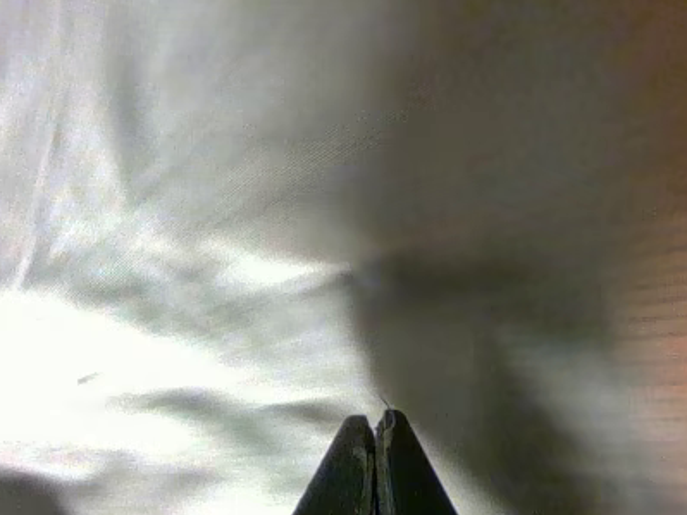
Could you tell me how far apart the point at (250, 78) and the point at (586, 207) really are? Report lengths in cm. No need to be exact. Answer: The Euclidean distance from the point at (250, 78) to the point at (586, 207) measures 8 cm.
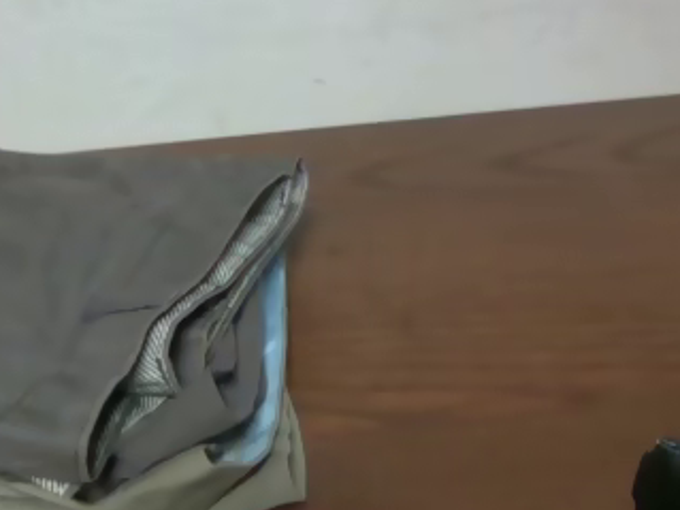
Could you tell me how far apart the point at (504, 346) and the point at (410, 374) really are? Report lengths in cm. No need to be exact. Answer: The Euclidean distance from the point at (504, 346) to the point at (410, 374) measures 5 cm.
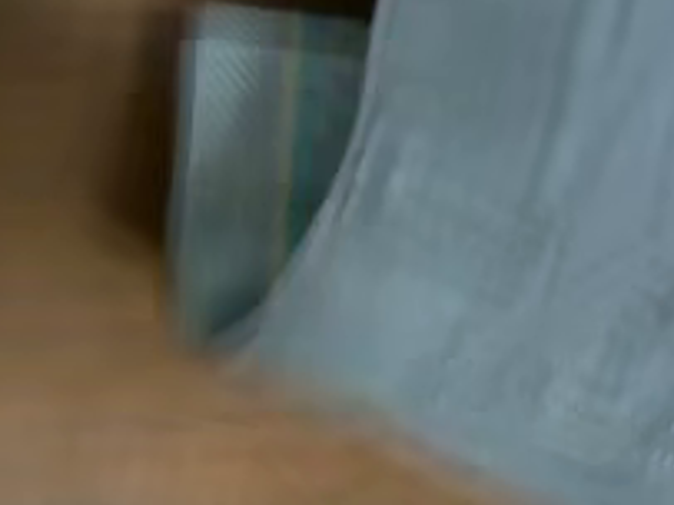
Could you tell me how far apart the point at (307, 466) and the point at (121, 403) really are? Report lengths in cm. No need to be exact. Answer: The Euclidean distance from the point at (307, 466) to the point at (121, 403) measures 4 cm.
